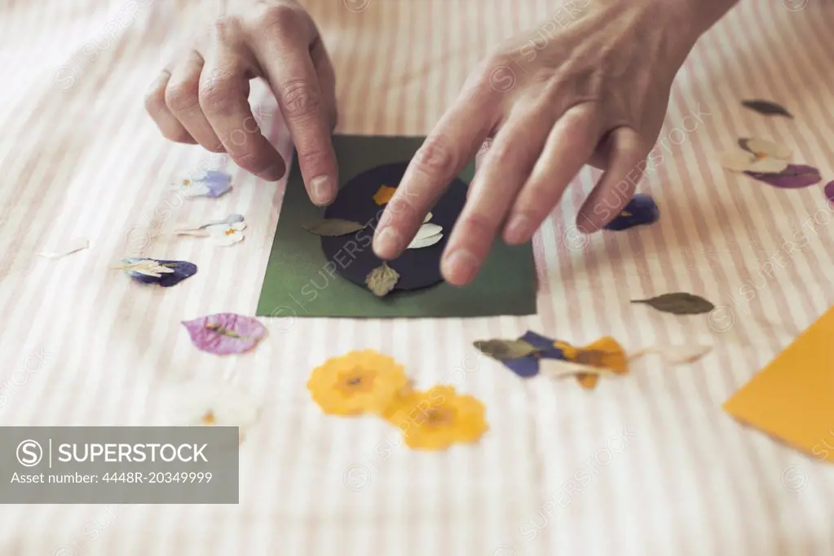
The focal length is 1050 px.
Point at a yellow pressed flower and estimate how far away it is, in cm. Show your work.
Location: (437, 417)
Opposite edges: (384, 415), (485, 420)
Size in pixels = √((485 - 384)² + (420 - 415)²) = 101 px
Actual size ≈ 4.2 cm
Depth = focal length · actual size / size in pixels = 1050 · 4.2 / 101 = 43.7 cm
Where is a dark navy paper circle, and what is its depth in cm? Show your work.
Location: (369, 213)
Opposite edges: (323, 237), (449, 231)
Size in pixels = √((449 - 323)² + (237 - 231)²) = 126 px
Actual size ≈ 6.1 cm
Depth = focal length · actual size / size in pixels = 1050 · 6.1 / 126 = 50.8 cm
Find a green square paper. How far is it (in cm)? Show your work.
Location: (351, 300)
Opposite edges: (276, 237), (534, 288)
Size in pixels = √((534 - 276)² + (288 - 237)²) = 263 px
Actual size ≈ 12.1 cm
Depth = focal length · actual size / size in pixels = 1050 · 12.1 / 263 = 48.3 cm
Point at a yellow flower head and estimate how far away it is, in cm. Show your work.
Location: (357, 382)
Opposite edges: (309, 390), (407, 377)
Size in pixels = √((407 - 309)² + (390 - 377)²) = 99 px
Actual size ≈ 4.2 cm
Depth = focal length · actual size / size in pixels = 1050 · 4.2 / 99 = 44.5 cm
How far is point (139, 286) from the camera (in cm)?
48.4
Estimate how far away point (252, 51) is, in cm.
54.2
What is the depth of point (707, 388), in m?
0.44
